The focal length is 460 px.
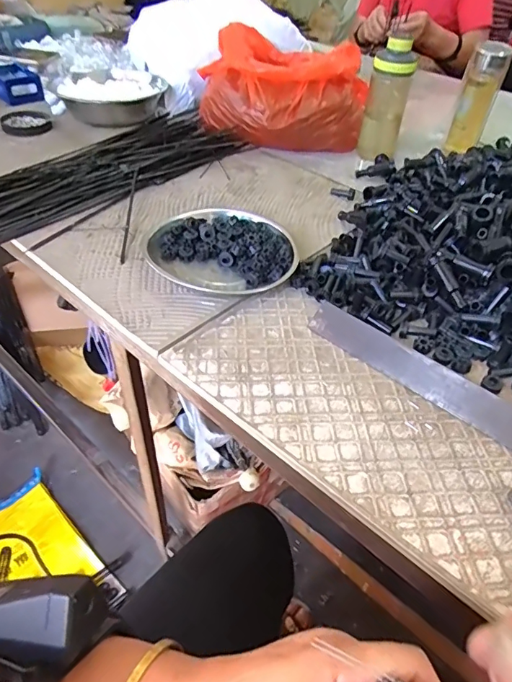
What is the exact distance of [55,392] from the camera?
1.451 m

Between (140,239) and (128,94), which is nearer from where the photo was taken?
(140,239)

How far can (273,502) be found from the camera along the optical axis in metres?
1.200

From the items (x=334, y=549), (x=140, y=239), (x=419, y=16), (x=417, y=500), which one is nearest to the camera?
(x=417, y=500)

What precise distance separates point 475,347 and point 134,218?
475 mm

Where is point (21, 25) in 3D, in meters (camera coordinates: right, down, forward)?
(-0.654, -0.879, 1.289)

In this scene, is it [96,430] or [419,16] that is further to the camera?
[419,16]

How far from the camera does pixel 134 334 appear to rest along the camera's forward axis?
1.619ft

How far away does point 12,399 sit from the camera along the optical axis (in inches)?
54.92

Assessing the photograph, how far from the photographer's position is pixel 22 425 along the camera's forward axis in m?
1.353

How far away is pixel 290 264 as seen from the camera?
56.8 cm

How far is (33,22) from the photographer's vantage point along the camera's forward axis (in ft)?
4.357

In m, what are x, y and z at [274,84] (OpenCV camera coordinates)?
(0.033, -0.456, 0.823)

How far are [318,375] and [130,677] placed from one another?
29.9cm

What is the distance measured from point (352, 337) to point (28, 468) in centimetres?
110.2

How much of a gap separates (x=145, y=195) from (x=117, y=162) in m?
0.094

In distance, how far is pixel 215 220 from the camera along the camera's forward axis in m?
0.629

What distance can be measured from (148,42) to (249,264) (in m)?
0.853

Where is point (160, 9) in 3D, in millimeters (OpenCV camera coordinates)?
(-226, -785, 1094)

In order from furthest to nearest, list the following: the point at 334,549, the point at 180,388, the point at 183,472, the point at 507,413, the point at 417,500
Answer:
the point at 334,549
the point at 183,472
the point at 180,388
the point at 507,413
the point at 417,500

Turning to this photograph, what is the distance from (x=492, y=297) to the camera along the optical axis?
525 mm

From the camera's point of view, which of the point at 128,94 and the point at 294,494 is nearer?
the point at 128,94

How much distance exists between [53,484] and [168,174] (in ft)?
2.900
